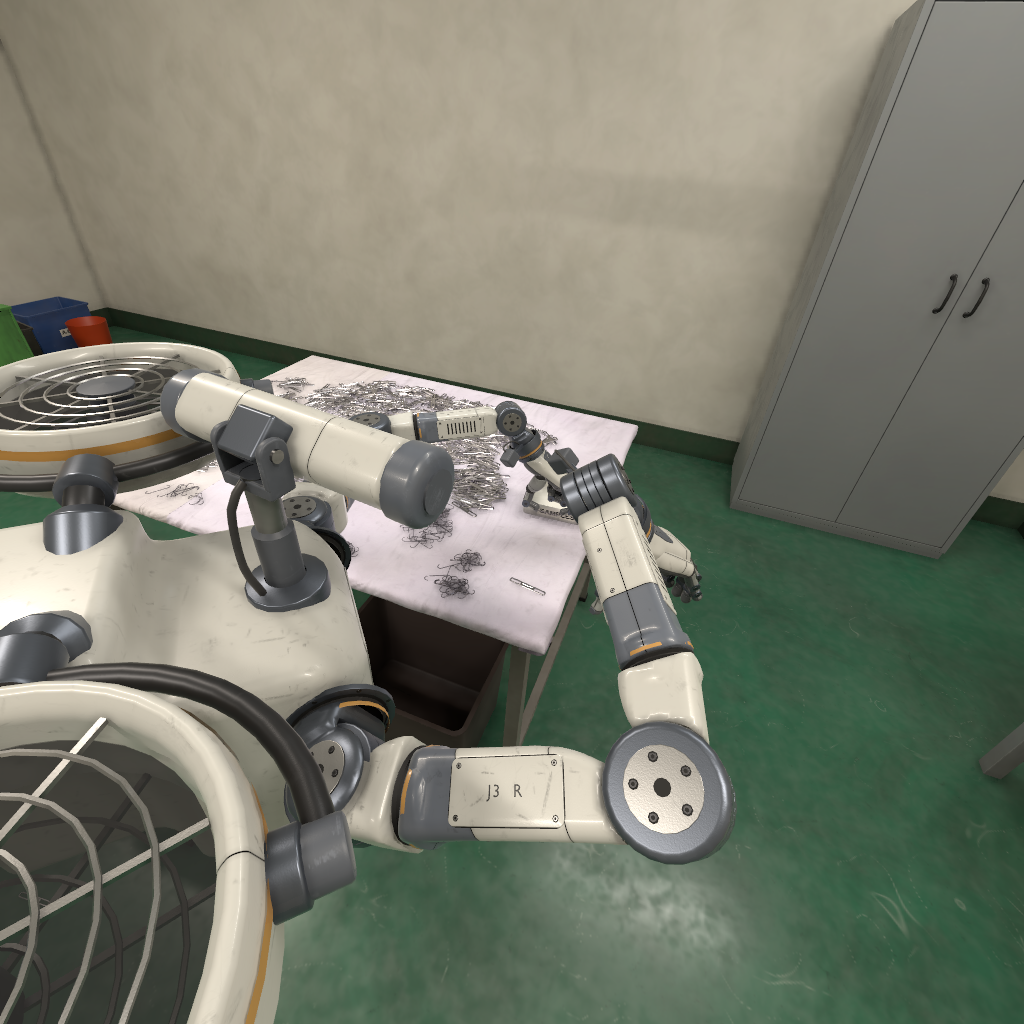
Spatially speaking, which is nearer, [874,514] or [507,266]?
[874,514]

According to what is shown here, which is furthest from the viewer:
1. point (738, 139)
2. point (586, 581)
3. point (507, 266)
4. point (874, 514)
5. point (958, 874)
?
point (507, 266)

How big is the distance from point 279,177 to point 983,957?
4.12 m

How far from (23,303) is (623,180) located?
3.87 metres

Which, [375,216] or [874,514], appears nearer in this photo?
[874,514]

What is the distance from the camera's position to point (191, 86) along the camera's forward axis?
2.79 metres

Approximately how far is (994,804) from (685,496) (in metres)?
1.52

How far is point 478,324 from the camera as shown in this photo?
2935 mm

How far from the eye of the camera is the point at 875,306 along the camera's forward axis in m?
1.85

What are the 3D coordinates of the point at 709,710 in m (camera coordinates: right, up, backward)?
(0.617, -0.620, -1.592)

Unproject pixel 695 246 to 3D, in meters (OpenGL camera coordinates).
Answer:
(0.844, 1.221, -2.345)

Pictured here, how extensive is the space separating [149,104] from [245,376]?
1.54 m

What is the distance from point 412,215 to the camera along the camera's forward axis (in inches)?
107.62

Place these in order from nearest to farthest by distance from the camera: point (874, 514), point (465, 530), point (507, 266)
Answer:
point (465, 530) < point (874, 514) < point (507, 266)

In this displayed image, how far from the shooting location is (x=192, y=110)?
2858 mm

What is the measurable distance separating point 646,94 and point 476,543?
85.81 inches

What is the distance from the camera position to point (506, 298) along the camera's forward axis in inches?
109.99

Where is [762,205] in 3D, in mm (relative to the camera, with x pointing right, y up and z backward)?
(1069, 1308, -2177)

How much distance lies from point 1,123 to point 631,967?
521.0 centimetres

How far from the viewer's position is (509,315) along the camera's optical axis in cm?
284.0

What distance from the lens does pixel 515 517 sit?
44.91 inches

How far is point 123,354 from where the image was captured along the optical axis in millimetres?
710

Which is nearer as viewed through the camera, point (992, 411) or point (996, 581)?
point (992, 411)
